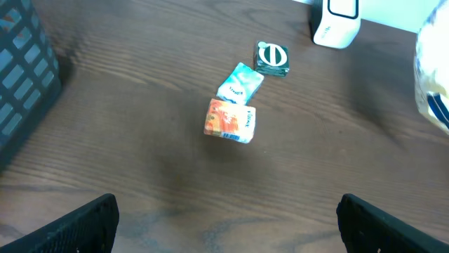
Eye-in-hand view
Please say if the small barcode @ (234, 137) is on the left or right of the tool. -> right
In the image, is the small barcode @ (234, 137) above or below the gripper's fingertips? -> above
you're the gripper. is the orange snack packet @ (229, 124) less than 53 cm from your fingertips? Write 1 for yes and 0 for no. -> 1
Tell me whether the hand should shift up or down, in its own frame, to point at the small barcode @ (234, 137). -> down
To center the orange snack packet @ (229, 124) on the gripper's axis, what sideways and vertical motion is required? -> right 0.5 cm, down 7.5 cm
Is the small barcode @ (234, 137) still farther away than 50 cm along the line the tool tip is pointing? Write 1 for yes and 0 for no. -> 0
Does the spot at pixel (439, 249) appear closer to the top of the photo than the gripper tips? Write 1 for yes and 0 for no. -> 0
